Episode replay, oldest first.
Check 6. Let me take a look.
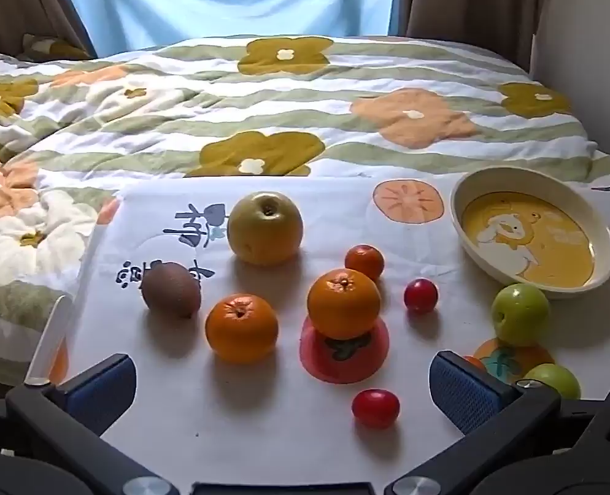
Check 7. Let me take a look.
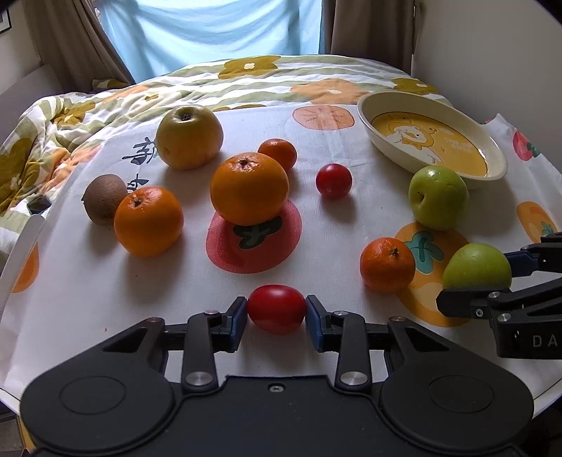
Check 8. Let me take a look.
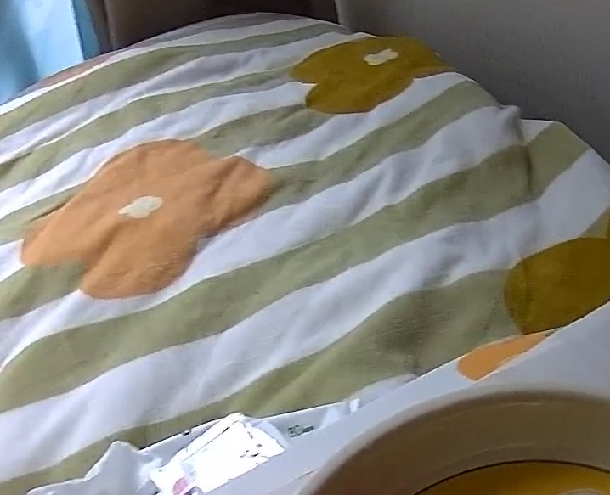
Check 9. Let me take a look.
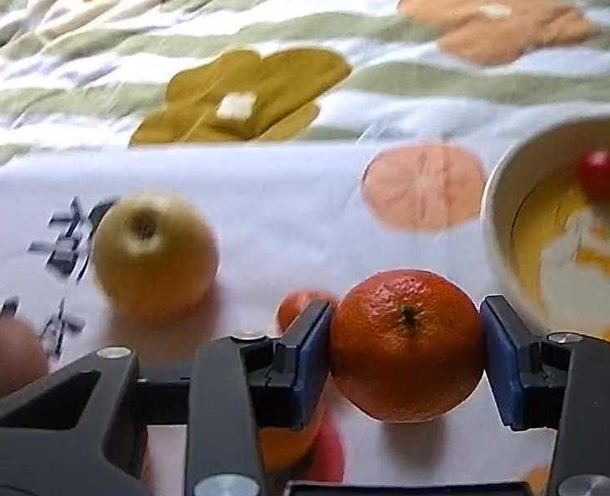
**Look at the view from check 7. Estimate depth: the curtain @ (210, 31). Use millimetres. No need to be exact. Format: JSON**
{"value_mm": 1111}

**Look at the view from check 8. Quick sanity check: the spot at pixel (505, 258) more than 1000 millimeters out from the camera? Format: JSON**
{"value": false}

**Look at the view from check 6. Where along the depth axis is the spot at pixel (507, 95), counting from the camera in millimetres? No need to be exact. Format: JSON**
{"value_mm": 1125}

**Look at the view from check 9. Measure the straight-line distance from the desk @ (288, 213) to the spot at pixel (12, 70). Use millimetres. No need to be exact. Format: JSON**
{"value_mm": 790}

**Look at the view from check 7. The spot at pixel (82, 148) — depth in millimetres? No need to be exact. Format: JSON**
{"value_mm": 735}

